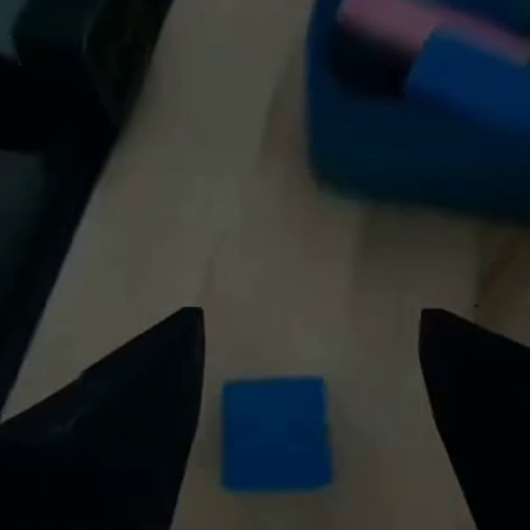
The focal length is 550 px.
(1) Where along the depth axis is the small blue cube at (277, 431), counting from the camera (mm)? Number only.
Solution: 150
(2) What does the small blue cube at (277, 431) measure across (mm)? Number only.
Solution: 29
